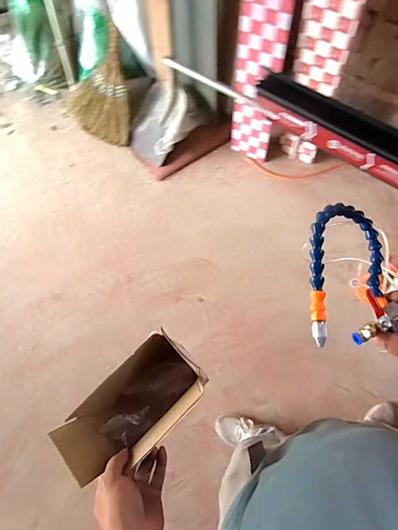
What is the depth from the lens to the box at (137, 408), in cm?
55.3
